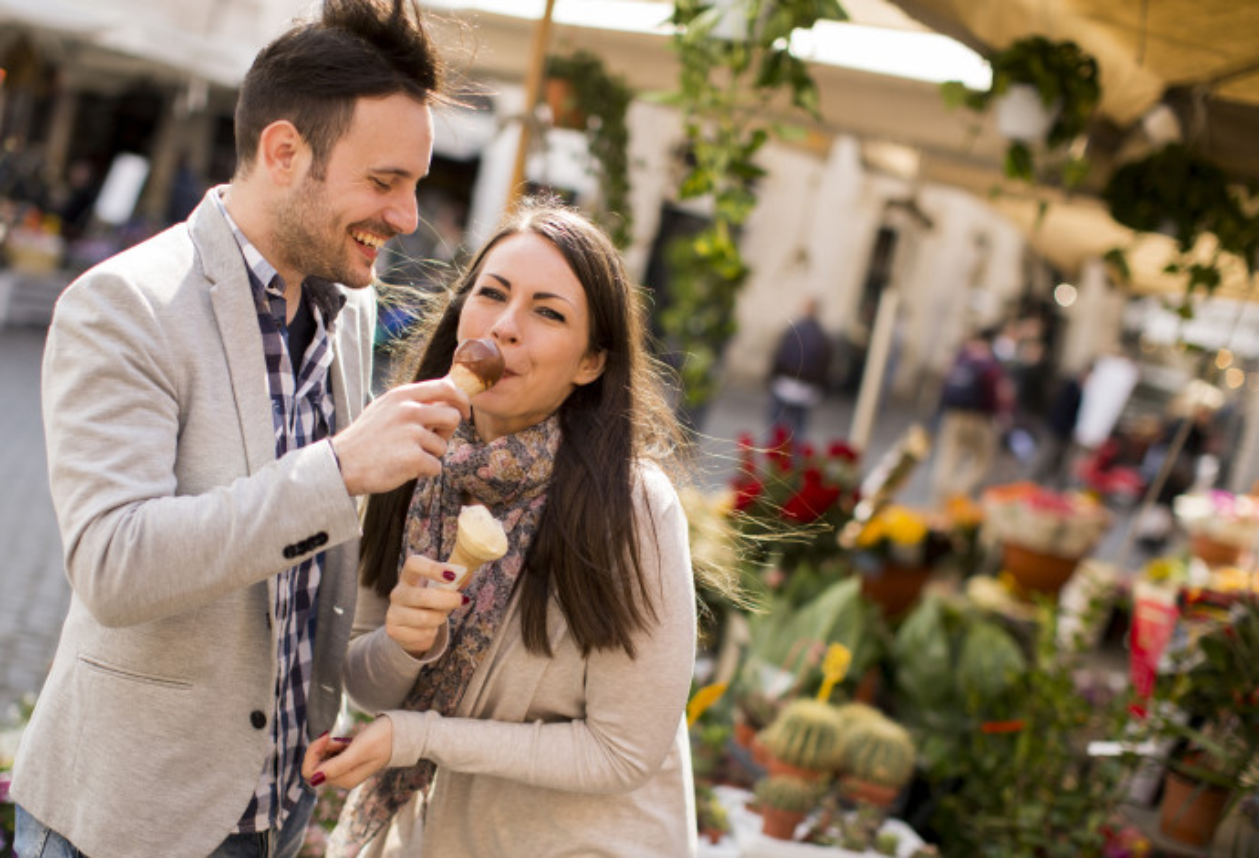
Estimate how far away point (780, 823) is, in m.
3.19
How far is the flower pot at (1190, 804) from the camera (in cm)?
361.3
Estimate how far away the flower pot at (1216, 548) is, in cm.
716.8
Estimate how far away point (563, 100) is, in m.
4.59
